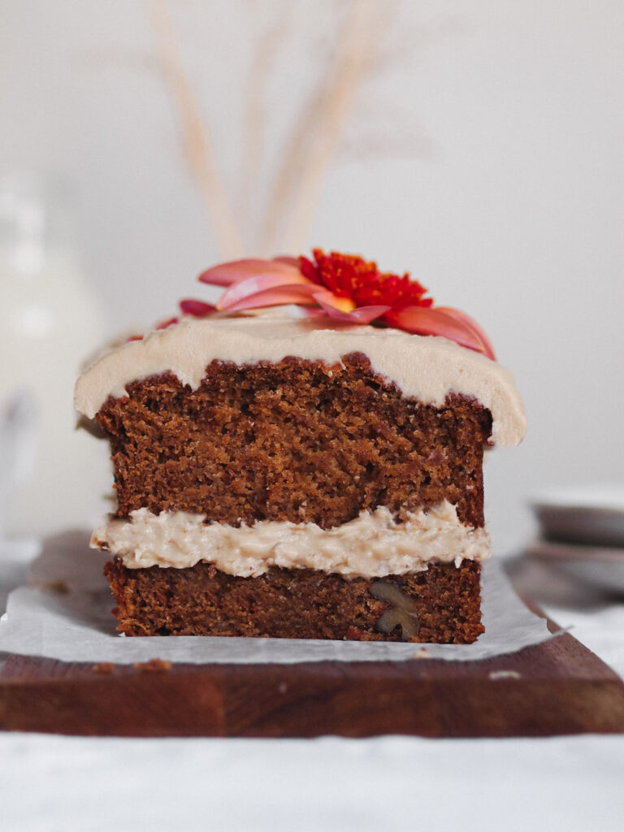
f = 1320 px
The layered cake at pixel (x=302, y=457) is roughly 0.117m across.
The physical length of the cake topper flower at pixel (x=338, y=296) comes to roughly 0.081m.
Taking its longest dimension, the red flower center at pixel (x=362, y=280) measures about 0.039m.
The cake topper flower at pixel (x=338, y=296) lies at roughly 0.367m from the camera.
